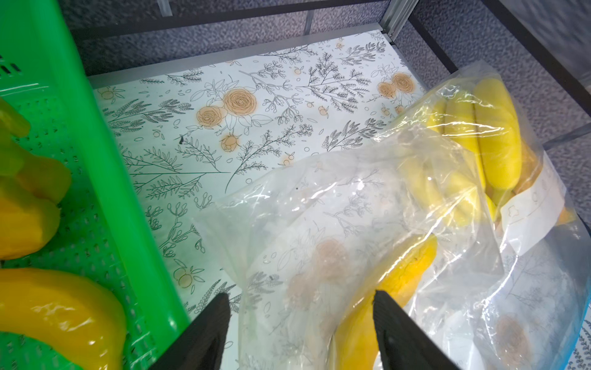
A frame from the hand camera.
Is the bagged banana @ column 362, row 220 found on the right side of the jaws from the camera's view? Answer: Yes
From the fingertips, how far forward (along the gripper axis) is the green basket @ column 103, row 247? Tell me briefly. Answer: Around 6.9 centimeters to go.
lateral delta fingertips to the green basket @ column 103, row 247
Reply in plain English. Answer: 16.1 centimeters to the left to line up with the green basket @ column 103, row 247.
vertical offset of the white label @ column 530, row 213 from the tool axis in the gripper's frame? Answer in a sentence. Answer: For the arm to point straight at the white label @ column 530, row 213, its up/down shift in gripper coordinates is 3.0 centimeters down.
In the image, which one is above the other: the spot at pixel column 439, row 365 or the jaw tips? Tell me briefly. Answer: The jaw tips appear above the spot at pixel column 439, row 365 in the image.
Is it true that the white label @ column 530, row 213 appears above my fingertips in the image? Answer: Yes.
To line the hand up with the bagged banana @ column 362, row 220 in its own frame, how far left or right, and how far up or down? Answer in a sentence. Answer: The sideways and vertical offset from the gripper's axis to the bagged banana @ column 362, row 220 is 7.2 centimeters to the right and 5.5 centimeters down.
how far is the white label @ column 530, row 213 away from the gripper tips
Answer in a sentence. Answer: It's 25.6 centimeters.
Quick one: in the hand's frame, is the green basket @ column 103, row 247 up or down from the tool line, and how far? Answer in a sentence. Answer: The gripper's vertical error to the green basket @ column 103, row 247, expressed in its own frame, is 3.4 centimeters down.
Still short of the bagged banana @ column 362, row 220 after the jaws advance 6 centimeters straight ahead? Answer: Yes
